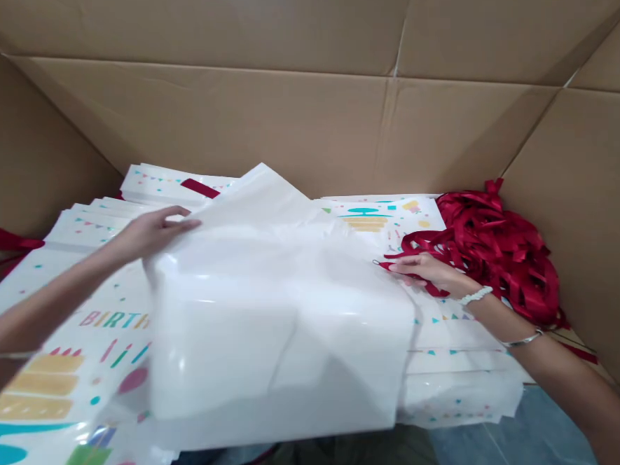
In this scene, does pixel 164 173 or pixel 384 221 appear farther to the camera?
pixel 164 173

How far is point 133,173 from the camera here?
26.52 inches

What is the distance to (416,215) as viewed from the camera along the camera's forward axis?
0.595 m

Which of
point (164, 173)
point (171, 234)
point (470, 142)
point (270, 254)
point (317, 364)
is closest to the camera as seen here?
point (317, 364)

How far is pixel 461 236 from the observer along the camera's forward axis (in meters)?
0.471

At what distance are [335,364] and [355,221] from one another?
431 millimetres

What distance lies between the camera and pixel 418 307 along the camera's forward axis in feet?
1.205

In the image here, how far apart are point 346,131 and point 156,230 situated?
0.468 metres

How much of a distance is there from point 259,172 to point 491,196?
57.5 cm

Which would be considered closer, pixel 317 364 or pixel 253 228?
pixel 317 364

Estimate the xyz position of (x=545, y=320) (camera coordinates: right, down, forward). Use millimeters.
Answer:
(413, 209, 316)

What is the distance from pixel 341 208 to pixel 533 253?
1.684ft

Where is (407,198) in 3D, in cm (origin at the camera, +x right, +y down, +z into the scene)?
(30.9, -14.7, 64.8)

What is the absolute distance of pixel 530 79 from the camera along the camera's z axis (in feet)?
1.103

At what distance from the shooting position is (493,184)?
53.6 cm

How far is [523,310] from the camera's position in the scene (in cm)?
33.5

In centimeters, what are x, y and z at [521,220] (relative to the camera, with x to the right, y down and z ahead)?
(49.0, -3.6, 41.8)

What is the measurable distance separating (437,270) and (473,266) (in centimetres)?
17.8

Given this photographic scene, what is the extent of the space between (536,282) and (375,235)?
379 mm

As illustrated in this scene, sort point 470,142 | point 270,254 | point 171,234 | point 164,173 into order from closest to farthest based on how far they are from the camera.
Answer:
point 171,234, point 270,254, point 470,142, point 164,173

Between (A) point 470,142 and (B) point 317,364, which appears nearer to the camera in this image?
(B) point 317,364

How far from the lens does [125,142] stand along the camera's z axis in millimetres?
642

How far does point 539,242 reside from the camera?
0.380 m
